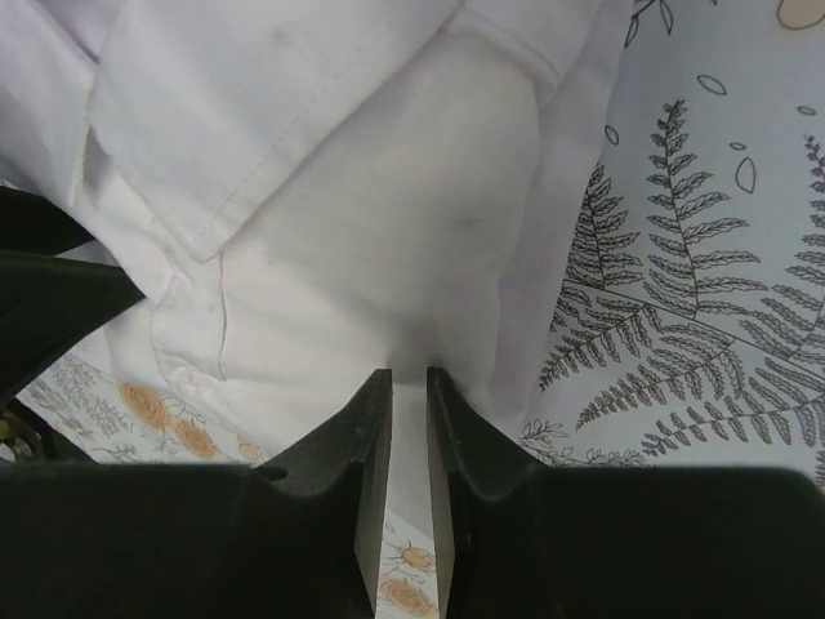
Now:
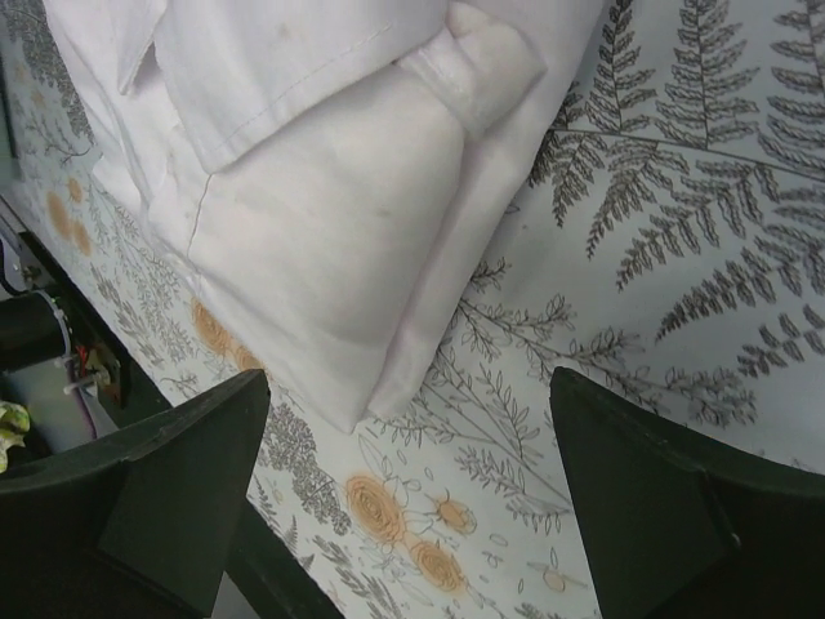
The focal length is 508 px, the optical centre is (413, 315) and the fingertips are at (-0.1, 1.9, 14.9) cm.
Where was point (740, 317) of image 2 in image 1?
[641, 414]
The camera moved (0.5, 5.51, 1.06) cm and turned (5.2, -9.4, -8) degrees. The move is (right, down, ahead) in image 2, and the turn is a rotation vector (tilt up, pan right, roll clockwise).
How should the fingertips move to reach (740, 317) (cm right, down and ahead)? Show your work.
In image 1: (641, 414)
Lens distortion: small
Without the rotation = (641, 414) rotated by (-5.2, 9.4, 8) degrees = (736, 516)
Disparity in y = 516 - 317 = 199 px
Pixels from centre = 516 - 315 = 201 px
Depth = (focal length · move down - pixels from centre · move ahead) / disparity = (508 · 5.51 - 201 · 1.06) / 199 = (2799.08 - 213.06) / 199 = 2586.02 / 199 = 13.0 cm
Right of the camera = (x - centre x) · depth / focal length = (740 - 413) · 13.0 / 508 = 8.4 cm
Down from the camera = (y - centre y) · depth / focal length = (317 - 315) · 13.0 / 508 = 0.1 cm
From the fingertips = (right, down, depth) - fingertips = (8.4, 0.1, 13.0) - (-0.1, 1.9, 14.9) = (8.5, -1.8, -1.9) cm
If I closed now, would that point be between the fingertips? no
